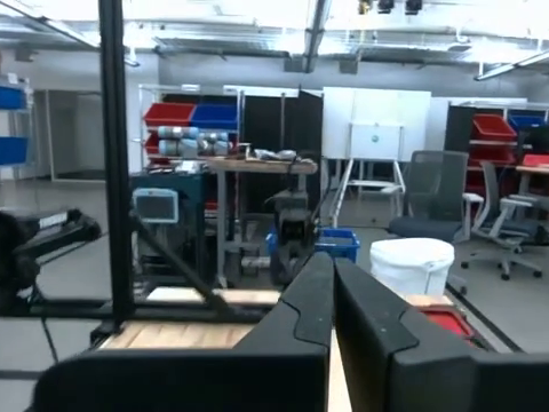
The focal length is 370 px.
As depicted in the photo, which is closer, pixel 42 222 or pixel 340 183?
pixel 42 222

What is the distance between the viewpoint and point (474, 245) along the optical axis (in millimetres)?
3755

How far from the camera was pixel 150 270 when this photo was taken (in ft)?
9.229

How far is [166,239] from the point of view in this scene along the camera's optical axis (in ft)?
9.303

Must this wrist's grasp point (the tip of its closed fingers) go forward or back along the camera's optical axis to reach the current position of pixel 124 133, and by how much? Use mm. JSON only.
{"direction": "forward", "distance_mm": 633}

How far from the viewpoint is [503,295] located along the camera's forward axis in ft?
9.149

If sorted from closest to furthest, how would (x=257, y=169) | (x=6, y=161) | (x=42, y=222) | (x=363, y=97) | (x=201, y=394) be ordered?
(x=201, y=394) < (x=42, y=222) < (x=257, y=169) < (x=6, y=161) < (x=363, y=97)

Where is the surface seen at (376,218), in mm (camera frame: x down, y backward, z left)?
(165, -4994, -1407)

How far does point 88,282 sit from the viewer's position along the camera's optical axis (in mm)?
2973

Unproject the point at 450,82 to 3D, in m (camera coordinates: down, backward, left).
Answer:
(-1.786, -5.210, -2.553)

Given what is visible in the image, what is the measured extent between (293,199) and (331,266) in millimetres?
590

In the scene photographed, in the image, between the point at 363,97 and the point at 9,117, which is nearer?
the point at 9,117

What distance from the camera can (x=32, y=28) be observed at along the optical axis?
5.094 m

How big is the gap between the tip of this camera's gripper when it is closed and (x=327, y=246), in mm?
2116

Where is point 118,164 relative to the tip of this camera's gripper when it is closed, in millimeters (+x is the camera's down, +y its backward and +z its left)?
(-100, -630, 319)

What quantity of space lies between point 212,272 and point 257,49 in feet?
11.919

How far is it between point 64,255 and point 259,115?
2.526m

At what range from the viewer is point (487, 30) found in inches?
177.40

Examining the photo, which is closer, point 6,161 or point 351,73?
point 6,161

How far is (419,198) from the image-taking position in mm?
3114

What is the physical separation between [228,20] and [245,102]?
1.216 m

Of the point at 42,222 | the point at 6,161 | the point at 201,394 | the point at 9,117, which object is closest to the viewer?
the point at 201,394

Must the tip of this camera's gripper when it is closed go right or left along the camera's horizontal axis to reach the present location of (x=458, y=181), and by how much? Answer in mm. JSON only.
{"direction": "right", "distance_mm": 1454}

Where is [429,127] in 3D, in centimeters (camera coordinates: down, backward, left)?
(-107.8, -496.4, -213.7)

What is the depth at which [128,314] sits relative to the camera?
802mm

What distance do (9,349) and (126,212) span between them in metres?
1.843

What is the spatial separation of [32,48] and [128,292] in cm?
591.7
